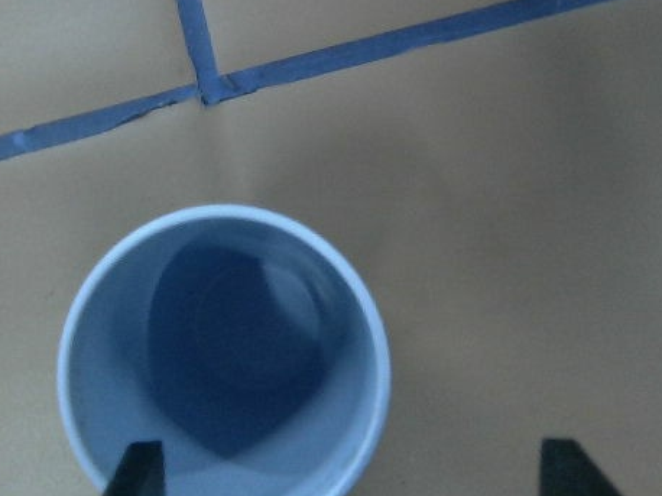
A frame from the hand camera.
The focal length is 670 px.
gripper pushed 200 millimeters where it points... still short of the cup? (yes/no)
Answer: No
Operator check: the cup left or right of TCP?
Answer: left
